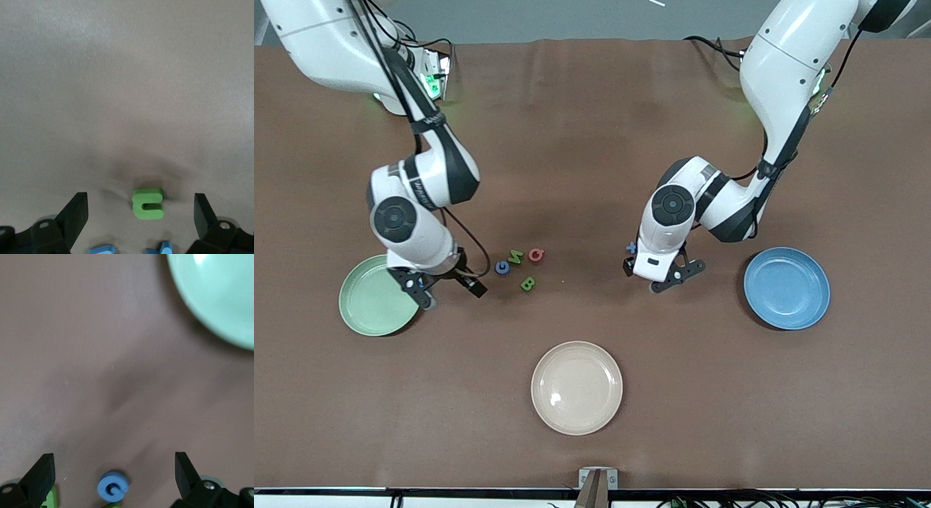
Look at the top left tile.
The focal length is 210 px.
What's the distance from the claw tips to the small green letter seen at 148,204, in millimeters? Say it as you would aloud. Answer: Seven millimetres
